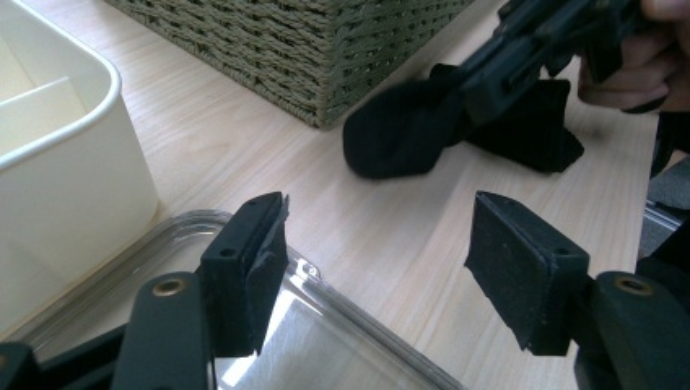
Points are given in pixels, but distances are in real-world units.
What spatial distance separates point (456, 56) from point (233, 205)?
0.238 metres

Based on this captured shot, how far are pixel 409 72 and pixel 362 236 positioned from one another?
0.529ft

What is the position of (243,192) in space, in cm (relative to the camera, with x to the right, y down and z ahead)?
(-5.6, -0.1, 19.7)

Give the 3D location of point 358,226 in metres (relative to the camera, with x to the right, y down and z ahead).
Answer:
(0.008, 0.018, 0.194)

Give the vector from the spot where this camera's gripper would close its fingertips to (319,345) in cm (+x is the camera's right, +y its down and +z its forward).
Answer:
(-2.1, 6.0, 4.2)

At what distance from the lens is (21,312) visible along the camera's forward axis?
5.36 inches

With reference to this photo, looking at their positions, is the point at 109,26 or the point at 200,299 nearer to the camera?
the point at 200,299

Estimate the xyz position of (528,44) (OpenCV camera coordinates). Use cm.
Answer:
(8.7, -7.1, 16.4)

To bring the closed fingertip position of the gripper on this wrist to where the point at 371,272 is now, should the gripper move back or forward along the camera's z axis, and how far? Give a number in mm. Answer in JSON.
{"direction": "forward", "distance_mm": 66}

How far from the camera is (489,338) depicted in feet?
0.544

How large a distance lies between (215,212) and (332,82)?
0.100 metres

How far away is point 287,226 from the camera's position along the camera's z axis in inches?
7.40

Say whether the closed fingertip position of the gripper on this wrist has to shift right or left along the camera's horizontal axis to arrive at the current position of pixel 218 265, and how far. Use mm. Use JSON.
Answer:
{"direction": "left", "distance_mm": 36}

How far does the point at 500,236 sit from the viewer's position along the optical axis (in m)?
0.086

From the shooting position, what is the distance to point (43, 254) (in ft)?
0.419

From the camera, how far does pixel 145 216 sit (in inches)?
6.58

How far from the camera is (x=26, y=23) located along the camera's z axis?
0.501 feet

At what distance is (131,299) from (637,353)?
0.173 m

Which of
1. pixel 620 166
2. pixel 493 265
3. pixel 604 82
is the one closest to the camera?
pixel 493 265

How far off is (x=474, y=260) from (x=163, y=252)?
0.461ft

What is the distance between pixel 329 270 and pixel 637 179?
0.233 m

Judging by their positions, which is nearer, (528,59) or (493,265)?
(493,265)

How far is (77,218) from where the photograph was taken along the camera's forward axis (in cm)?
13.1

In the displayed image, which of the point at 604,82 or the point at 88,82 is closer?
the point at 88,82

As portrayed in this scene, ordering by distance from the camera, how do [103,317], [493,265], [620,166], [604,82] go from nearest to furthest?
[493,265] → [103,317] → [604,82] → [620,166]

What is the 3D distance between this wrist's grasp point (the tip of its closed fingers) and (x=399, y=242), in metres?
0.083

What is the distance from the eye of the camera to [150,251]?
16.7 centimetres
